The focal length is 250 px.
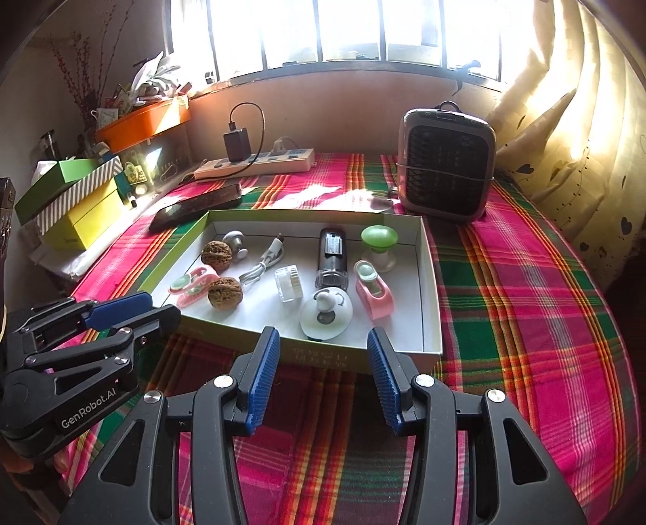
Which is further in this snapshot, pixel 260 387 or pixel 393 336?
pixel 393 336

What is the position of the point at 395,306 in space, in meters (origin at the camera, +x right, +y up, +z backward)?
(0.060, -0.028, -0.193)

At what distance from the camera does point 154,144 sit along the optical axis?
0.445 meters

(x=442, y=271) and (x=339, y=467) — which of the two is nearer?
(x=339, y=467)

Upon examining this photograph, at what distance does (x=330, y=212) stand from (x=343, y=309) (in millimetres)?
114

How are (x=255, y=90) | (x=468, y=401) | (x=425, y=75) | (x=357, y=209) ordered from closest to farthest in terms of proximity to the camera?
(x=468, y=401), (x=357, y=209), (x=425, y=75), (x=255, y=90)

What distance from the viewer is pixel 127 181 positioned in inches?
19.60

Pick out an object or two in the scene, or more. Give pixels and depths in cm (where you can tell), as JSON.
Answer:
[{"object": "shallow green-edged box", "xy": [430, 283], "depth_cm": 17.4}, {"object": "black cylinder", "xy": [332, 255], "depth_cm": 21.1}, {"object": "clear jar", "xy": [289, 283]}]

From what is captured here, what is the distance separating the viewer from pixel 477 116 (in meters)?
0.391

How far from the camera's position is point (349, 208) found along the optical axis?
12.25 inches

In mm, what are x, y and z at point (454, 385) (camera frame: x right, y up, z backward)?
(91, -78, -140)

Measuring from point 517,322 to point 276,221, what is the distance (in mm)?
263

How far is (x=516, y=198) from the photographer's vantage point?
13.25 inches

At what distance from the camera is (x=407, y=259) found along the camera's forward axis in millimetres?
231

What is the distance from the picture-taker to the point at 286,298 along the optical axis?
0.196m

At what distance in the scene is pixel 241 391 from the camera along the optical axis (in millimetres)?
74

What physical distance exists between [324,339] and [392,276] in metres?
0.090

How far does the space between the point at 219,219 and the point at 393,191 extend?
0.782 ft
